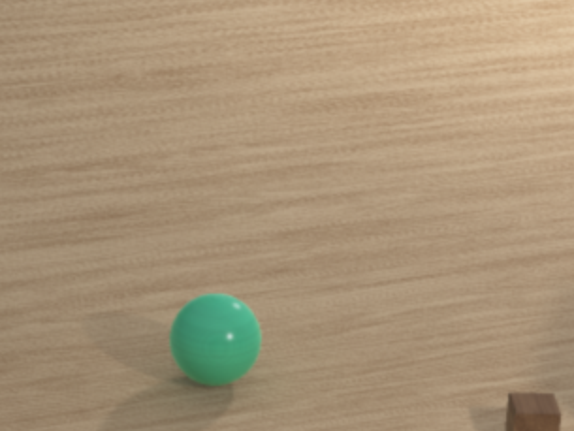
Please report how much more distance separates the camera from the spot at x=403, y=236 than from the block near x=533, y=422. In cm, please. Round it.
30
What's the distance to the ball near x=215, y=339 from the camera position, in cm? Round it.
142
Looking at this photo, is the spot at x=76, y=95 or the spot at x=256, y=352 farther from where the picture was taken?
spot at x=76, y=95
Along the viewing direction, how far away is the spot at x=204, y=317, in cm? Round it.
142
